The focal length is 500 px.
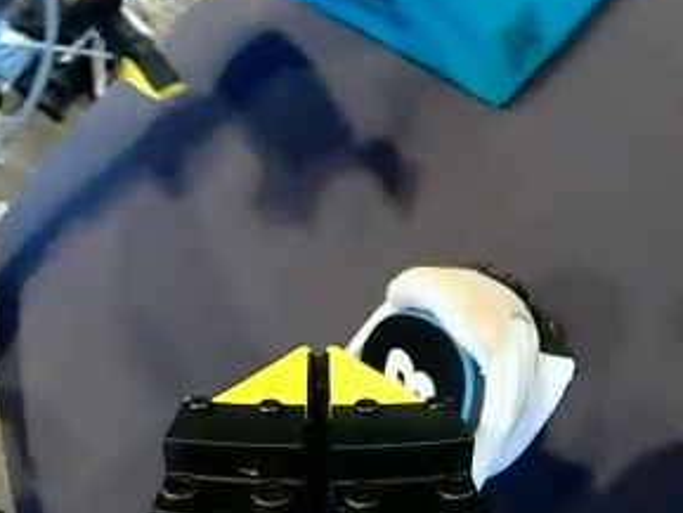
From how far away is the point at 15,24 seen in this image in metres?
1.93

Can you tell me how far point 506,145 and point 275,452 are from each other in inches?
11.81

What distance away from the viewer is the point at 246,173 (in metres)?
0.45

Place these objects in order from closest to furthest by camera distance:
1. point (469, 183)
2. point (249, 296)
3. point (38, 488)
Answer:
1. point (469, 183)
2. point (249, 296)
3. point (38, 488)

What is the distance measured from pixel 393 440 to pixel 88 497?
17.17 inches

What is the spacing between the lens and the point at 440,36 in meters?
0.32

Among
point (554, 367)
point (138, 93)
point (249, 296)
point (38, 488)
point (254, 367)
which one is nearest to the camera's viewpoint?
point (554, 367)

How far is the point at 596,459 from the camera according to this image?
227mm

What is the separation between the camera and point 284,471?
0.08 m

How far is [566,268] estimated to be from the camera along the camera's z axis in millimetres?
277

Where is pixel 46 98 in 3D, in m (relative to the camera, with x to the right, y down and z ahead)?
(-2.039, -1.015, 2.860)

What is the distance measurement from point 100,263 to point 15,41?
232.0cm

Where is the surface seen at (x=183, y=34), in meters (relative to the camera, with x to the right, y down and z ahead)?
(-0.240, -0.329, 0.669)

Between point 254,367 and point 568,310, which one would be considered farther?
point 254,367

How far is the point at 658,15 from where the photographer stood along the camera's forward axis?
295 millimetres

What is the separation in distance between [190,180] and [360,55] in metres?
0.21

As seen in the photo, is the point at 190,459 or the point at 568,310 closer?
the point at 190,459

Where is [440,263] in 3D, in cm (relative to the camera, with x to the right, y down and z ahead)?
(6.5, 0.6, 32.2)

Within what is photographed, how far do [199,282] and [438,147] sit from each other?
0.760 ft

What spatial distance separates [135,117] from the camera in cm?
63.0

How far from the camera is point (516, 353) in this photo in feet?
0.62

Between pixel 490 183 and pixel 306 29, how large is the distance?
304 millimetres
